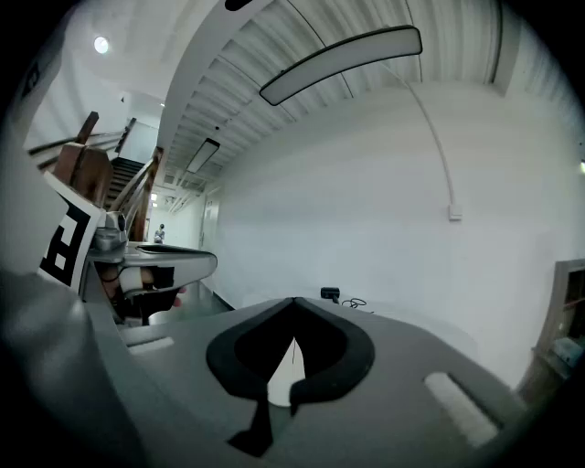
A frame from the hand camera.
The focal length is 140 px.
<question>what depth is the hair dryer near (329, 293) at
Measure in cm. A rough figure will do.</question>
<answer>83</answer>
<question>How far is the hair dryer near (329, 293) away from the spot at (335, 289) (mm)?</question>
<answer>52</answer>
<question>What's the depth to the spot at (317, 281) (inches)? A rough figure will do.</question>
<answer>41</answer>
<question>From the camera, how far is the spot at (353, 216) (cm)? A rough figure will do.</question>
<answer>95</answer>
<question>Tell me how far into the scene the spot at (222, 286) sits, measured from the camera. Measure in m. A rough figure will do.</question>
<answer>2.04</answer>
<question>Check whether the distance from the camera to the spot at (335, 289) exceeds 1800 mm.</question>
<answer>no</answer>
